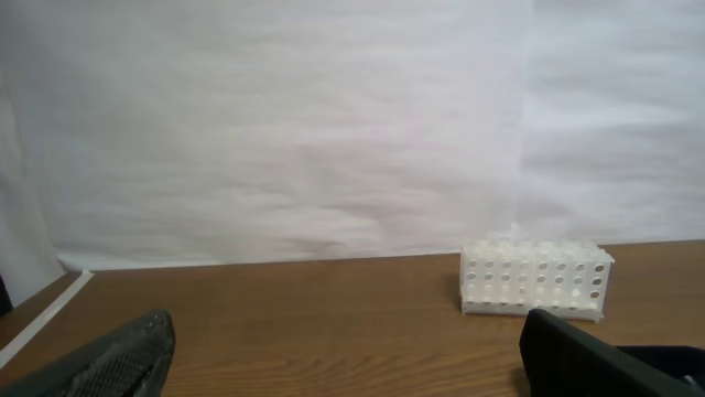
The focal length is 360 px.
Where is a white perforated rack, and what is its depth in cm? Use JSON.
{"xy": [522, 276], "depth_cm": 48.6}
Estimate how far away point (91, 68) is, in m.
0.61
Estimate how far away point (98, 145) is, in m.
0.65
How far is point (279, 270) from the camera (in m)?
0.66
